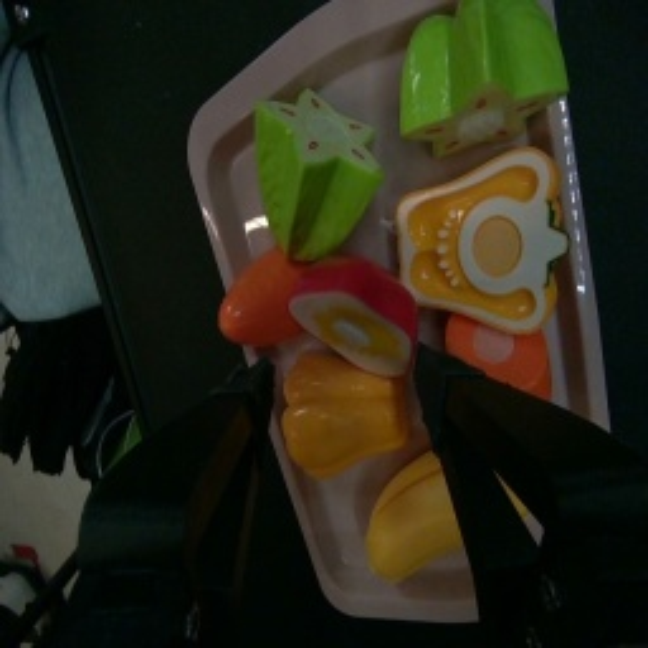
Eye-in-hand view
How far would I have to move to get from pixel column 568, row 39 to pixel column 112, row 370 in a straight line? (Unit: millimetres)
722 millimetres
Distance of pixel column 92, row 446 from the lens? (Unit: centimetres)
70.5 centimetres
